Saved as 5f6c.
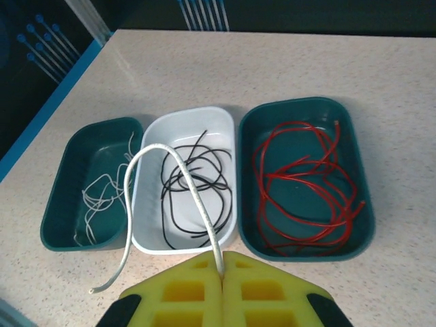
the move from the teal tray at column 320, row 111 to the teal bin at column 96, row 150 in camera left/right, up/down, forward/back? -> left: 0.42 meters, down: 0.05 meters, forward: 0.13 meters
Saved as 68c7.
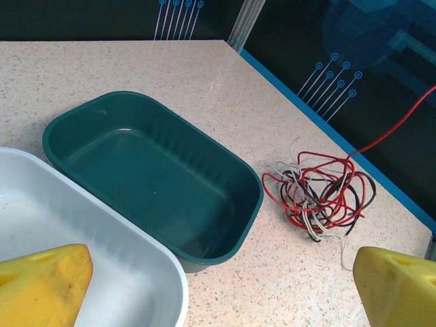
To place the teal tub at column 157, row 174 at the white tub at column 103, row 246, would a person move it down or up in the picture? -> down
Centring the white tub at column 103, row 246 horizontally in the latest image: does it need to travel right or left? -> right
